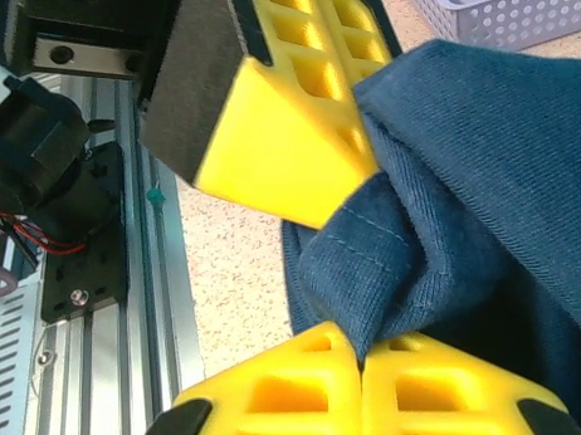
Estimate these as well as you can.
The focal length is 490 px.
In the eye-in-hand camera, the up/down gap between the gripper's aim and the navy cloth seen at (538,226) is 2.8 centimeters up.
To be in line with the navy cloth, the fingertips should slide 2.8 centimeters to the right.
